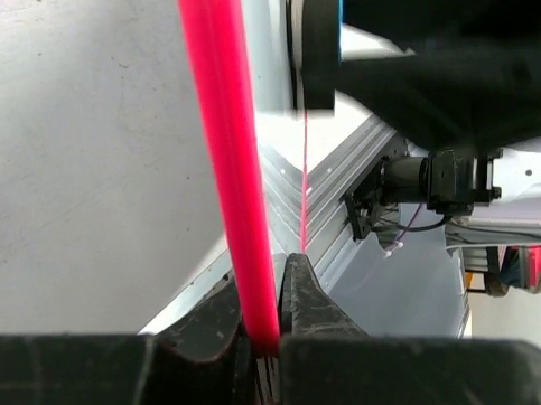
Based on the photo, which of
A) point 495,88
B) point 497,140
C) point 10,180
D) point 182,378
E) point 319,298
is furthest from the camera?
point 10,180

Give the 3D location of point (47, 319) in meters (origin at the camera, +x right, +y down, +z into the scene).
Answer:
(-0.122, 0.065, 0.246)

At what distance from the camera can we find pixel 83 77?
26.2cm

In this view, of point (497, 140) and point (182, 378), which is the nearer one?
point (182, 378)

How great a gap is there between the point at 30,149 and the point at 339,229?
0.35 meters

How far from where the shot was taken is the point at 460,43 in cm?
20.0

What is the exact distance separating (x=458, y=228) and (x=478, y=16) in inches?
29.50

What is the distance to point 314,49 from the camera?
0.556 ft

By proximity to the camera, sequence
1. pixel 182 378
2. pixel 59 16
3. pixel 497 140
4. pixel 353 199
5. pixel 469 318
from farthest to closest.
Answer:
pixel 469 318
pixel 353 199
pixel 59 16
pixel 497 140
pixel 182 378

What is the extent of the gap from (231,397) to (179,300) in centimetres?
27.0

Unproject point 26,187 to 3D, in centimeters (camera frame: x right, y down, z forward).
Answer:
(-12.8, -0.8, 23.7)

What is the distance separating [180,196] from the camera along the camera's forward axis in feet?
1.05

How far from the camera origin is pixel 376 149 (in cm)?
58.4

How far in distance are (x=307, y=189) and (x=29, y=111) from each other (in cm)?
27.5

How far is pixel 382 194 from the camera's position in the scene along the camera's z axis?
581 mm

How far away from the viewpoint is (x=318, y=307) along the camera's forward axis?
0.312 feet

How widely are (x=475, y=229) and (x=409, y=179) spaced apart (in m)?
0.38

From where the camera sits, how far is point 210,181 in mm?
344

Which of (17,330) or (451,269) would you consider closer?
(17,330)

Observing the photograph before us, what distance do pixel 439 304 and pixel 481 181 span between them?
17.29 inches

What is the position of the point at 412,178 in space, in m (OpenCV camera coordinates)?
(0.182, -0.031, 0.552)

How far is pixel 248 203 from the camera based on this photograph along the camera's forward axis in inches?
2.60

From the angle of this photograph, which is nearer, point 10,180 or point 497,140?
point 497,140
